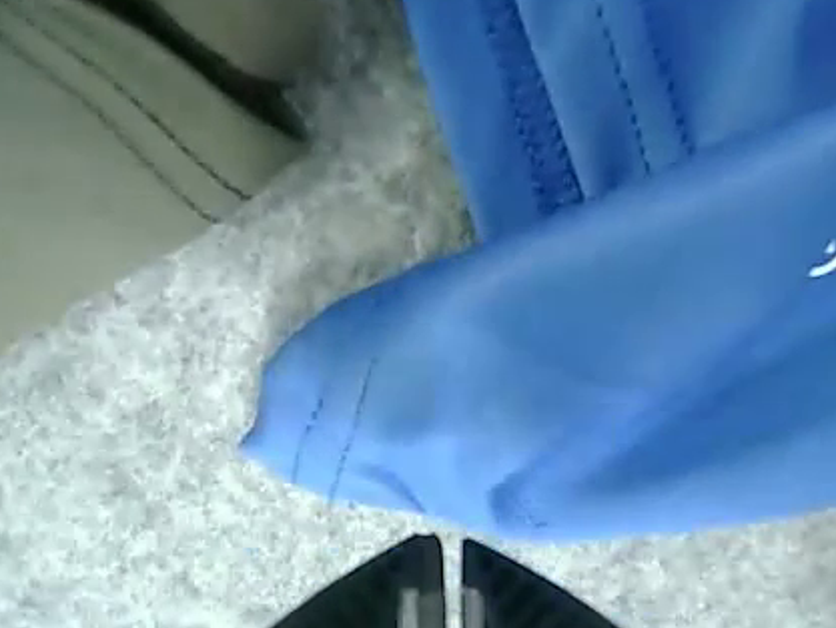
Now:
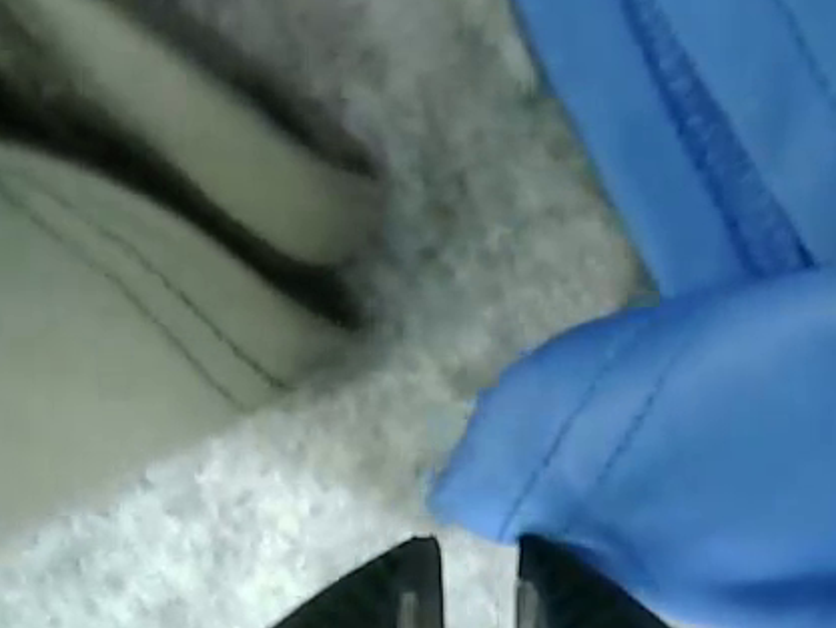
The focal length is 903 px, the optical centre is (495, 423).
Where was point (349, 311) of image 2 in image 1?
[296, 124]
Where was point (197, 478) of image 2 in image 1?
[165, 291]
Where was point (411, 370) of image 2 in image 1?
[349, 180]
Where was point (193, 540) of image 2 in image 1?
[163, 347]
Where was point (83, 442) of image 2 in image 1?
[61, 258]
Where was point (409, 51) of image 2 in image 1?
out of view
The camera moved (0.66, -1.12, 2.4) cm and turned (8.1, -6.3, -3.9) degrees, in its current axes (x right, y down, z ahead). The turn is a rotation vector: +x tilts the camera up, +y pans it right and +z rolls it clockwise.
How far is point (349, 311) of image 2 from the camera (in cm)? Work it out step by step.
Match in image 1: (296, 124)
Lens distortion: small
With the camera's turn undone = (296, 124) rotated by (-8.1, 6.3, 3.9) degrees = (419, 255)
Parallax in x = 419 - 349 = 70 px
Pixels from centre = 419 - 495 = -76 px
Depth = (focal length · move right - pixels from centre · move ahead) / parallax = (903 · 0.66 - (-76) · 2.4) / 70 = (595.98 - (-182.4)) / 70 = 778.38 / 70 = 11.1 cm
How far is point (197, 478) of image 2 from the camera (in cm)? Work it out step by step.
Match in image 1: (165, 291)
Lens distortion: small
With the camera's turn undone = (165, 291) rotated by (-8.1, 6.3, 3.9) degrees = (282, 404)
Parallax in x = 282 - 197 = 85 px
Pixels from centre = 282 - 495 = -213 px
Depth = (focal length · move right - pixels from centre · move ahead) / parallax = (903 · 0.66 - (-213) · 2.4) / 85 = (595.98 - (-511.2)) / 85 = 1107.18 / 85 = 13.0 cm
